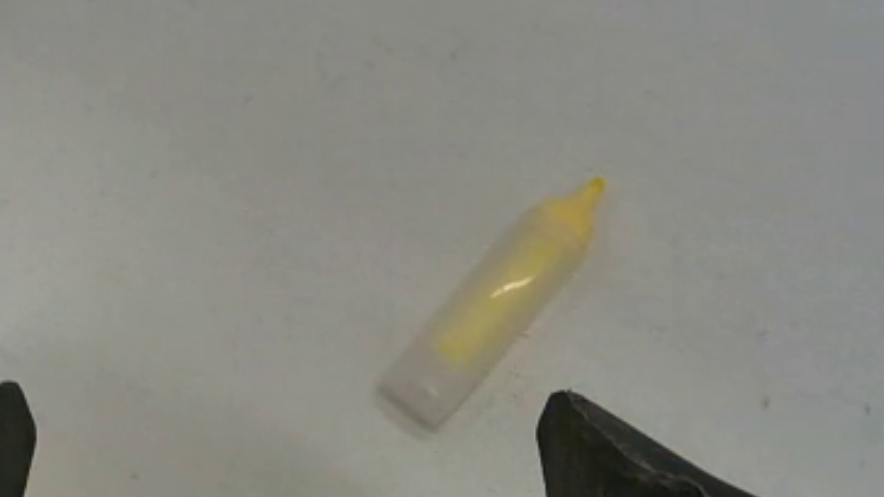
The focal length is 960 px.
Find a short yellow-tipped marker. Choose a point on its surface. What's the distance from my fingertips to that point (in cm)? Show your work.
Where the fingertips would meet: at (281, 415), depth ≈ 14.9 cm
Short yellow-tipped marker: at (498, 303), depth ≈ 30.4 cm
Forward = object depth - fingertip depth = 30.4 - 14.9 = 15.5 cm
Right of the fingertips ≈ 6.2 cm
Down from the fingertips ≈ -1.8 cm
Total distance = sqrt(forward^2 + right^2 + down^2) = sqrt(15.5^2 + 6.2^2 + (-1.8)^2) = 16.8 cm
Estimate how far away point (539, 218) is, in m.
0.317
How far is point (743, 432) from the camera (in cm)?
29.3
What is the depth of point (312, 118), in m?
0.351
